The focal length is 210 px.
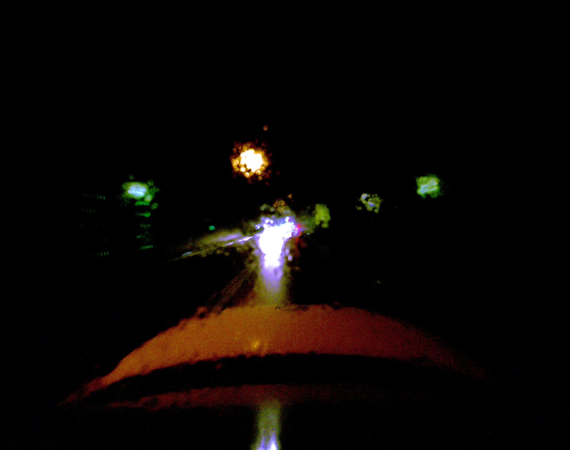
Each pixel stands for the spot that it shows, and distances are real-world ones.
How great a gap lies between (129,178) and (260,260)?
6301mm

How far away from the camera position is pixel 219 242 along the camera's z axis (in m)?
18.8

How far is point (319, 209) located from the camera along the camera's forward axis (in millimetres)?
33199

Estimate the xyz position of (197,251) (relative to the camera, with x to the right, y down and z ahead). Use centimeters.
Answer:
(-518, 157, 1202)

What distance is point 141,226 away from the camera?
9.56m

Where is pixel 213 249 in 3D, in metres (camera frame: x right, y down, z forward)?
(-4.91, 1.65, 13.90)

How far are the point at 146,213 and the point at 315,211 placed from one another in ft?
85.7

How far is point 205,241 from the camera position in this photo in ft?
53.3

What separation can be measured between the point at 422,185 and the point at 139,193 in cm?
1186

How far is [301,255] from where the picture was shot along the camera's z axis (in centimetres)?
3318

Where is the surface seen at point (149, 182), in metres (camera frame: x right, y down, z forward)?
(-6.56, -1.92, 10.01)

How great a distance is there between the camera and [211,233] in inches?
695

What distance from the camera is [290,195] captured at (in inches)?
1311

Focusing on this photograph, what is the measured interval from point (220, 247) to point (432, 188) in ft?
42.3

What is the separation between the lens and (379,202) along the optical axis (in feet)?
44.0

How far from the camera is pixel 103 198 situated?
7.92 meters

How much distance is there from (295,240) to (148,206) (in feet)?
77.4
